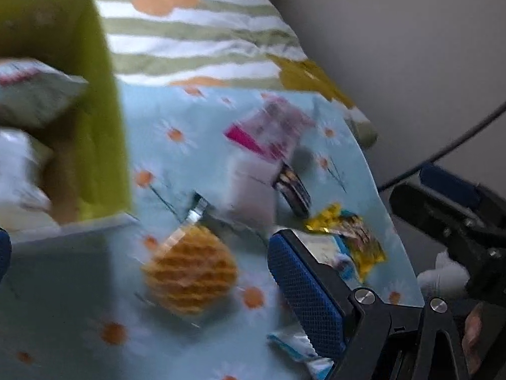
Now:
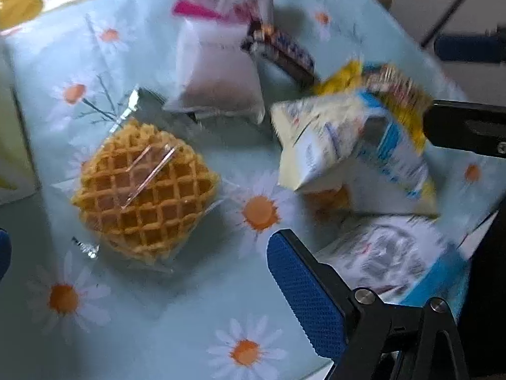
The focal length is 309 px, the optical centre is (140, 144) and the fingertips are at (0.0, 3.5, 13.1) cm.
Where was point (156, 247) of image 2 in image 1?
[193, 309]
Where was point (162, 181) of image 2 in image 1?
[208, 269]
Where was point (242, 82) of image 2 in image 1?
[266, 210]
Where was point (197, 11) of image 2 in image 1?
[244, 140]
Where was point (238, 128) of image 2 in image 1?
[253, 239]
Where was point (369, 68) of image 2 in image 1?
[345, 215]
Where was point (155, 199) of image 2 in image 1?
[202, 280]
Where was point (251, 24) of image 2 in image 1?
[281, 167]
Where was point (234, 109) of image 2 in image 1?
[256, 227]
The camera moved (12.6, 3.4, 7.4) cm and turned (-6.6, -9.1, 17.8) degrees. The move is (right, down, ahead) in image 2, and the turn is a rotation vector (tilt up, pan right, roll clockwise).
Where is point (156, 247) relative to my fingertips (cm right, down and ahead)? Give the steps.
Same point in image 1: (193, 309)
Lens distortion: too large to triangulate
Estimated depth ≈ 19.1 cm
Right of the camera ≈ 1.0 cm
Down from the camera ≈ 6.6 cm
Offset = (right, down, depth) - fingertips = (1.0, 6.6, 19.1) - (0.0, 3.5, 13.1) = (1.0, 3.1, 6.0) cm
If I closed now, would that point be between the fingertips? no
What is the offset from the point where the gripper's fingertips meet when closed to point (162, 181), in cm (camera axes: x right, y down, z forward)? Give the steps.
Same point in image 1: (208, 269)
Lens distortion: too large to triangulate
Estimated depth ≈ 20.2 cm
Right of the camera = (x - centre x) · depth / focal length = (162 - 140) · 20.2 / 309 = 1.4 cm
Down from the camera = (y - centre y) · depth / focal length = (181 - 144) · 20.2 / 309 = 2.4 cm
Offset = (right, down, depth) - fingertips = (1.4, 2.4, 20.2) - (0.0, 3.5, 13.1) = (1.4, -1.1, 7.1) cm
If I closed now, would that point be between the fingertips? no
